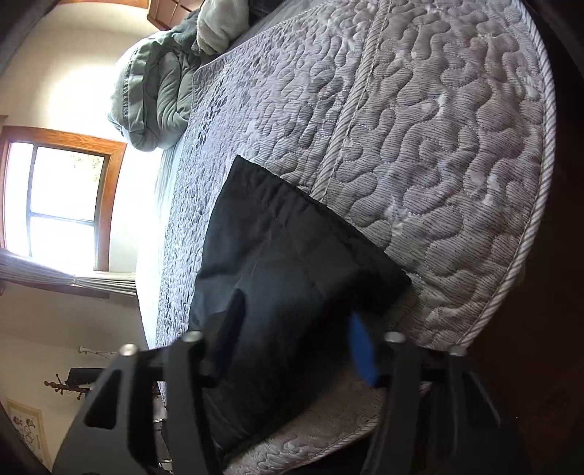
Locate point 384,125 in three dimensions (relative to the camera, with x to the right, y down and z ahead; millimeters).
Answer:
(67, -82, 137)

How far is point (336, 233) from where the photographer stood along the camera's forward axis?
13.9cm

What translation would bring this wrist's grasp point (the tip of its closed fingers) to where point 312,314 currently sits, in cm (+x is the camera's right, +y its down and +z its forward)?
(1.1, 1.0, 0.2)

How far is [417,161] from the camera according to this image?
119mm

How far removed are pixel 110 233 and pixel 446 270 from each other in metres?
2.42

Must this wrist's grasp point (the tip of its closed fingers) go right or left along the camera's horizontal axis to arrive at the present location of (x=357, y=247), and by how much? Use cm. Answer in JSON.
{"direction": "right", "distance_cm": 3.7}

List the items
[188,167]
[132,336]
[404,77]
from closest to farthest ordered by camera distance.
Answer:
1. [404,77]
2. [188,167]
3. [132,336]

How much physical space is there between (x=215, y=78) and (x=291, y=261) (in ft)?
2.04

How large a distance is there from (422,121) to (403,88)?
35 millimetres

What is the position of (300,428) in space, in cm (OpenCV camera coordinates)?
(0.7, 19.3, 16.6)

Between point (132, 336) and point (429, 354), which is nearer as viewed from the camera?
point (429, 354)

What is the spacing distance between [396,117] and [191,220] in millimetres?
418

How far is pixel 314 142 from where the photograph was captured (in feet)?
0.62

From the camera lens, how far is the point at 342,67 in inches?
6.52

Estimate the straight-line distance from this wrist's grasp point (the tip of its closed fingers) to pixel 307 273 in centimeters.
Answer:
1.9

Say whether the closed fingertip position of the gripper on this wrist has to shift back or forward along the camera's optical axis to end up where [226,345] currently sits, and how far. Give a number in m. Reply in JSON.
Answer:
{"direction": "back", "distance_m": 0.052}

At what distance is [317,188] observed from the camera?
184mm

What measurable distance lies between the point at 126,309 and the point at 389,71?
2913mm

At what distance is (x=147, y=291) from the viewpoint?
3.523 feet

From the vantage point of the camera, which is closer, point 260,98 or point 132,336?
point 260,98

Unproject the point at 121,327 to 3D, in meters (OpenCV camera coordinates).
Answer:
(-2.120, 1.096, 1.993)

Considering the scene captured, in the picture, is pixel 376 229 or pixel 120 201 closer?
pixel 376 229

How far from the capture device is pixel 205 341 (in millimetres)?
73

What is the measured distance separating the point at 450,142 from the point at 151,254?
50.73 inches

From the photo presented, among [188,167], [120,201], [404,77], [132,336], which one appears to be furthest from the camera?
[132,336]

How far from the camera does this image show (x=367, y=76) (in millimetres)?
147

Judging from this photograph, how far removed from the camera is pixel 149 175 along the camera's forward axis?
168.5cm
